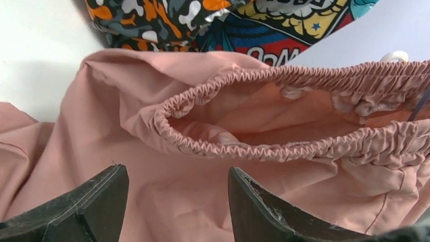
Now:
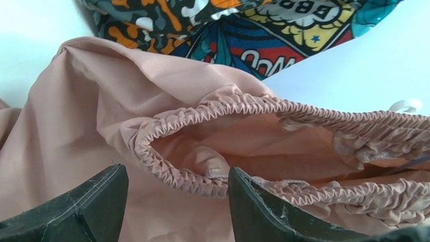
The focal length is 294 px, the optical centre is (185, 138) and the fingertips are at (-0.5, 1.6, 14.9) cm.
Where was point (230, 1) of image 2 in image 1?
[220, 3]
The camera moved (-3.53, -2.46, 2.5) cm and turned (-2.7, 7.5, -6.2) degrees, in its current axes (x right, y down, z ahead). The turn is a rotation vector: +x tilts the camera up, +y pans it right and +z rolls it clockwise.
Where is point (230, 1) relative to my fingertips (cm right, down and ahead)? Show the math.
Match in image 1: (220, 3)
Lens distortion: small
With the camera's turn undone = (220, 3) rotated by (2.7, -7.5, 6.2) degrees = (197, -10)
Shift in x = 197 - 230 = -33 px
Pixels from centre = 197 - 185 = 12 px
Depth = (focal length * move right - pixels from centre * move ahead) / shift = (294 * (-3.53) - 12 * 2.5) / (-33) = (-1037.82 - 30) / (-33) = -1067.82 / (-33) = 32.4 cm
Right of the camera: about 4.9 cm
Down from the camera: about -15.3 cm
From the fingertips = (right, down, depth) - fingertips = (4.9, -15.3, 32.4) - (-0.5, 1.6, 14.9) = (5.4, -16.9, 17.5) cm
Is that point where the fingertips would close? no
